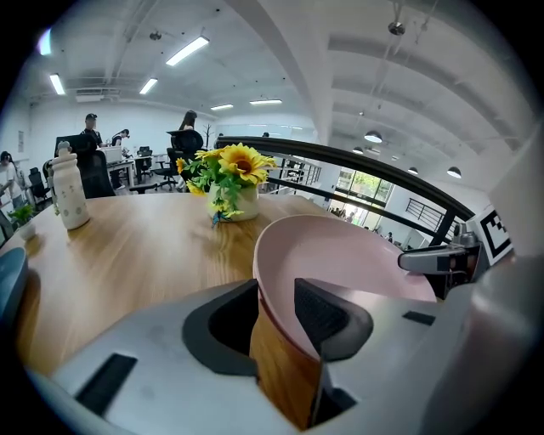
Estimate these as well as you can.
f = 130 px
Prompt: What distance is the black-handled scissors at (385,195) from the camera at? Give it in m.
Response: not in frame

Prompt: Camera distance of the spot at (328,231)? Give it in m.
Response: approx. 0.205 metres

Prompt: Point to any dish, then give the depth in m.
Response: (340,256), 0.188 metres

